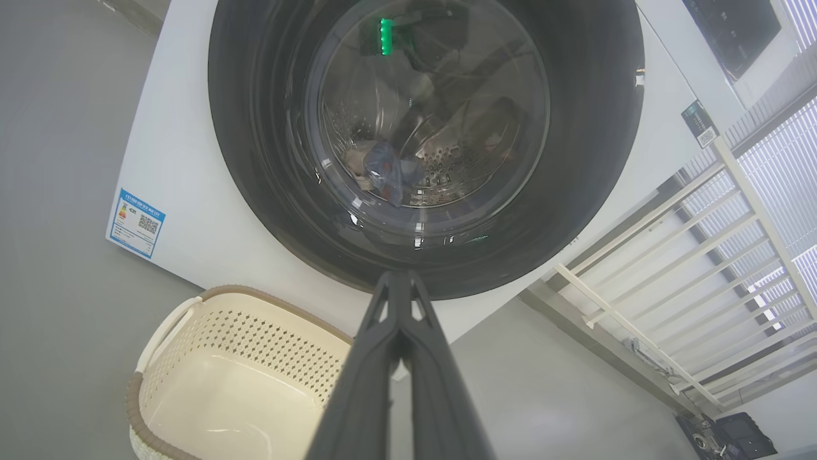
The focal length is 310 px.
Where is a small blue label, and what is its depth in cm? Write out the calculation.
Location: (137, 224)
Edges: (114, 213), (158, 234)
Apparent size = sqrt((158 - 114)^2 + (234 - 213)^2) = 49 px
Actual size: about 7.0 cm
Depth = focal length * actual size / apparent size = 310 * 7.0 / 49 = 44.3 cm
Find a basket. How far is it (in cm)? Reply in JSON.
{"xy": [242, 358], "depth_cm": 48.5}
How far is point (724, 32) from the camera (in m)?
0.322
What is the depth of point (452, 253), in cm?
43.9
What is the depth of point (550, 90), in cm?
33.8
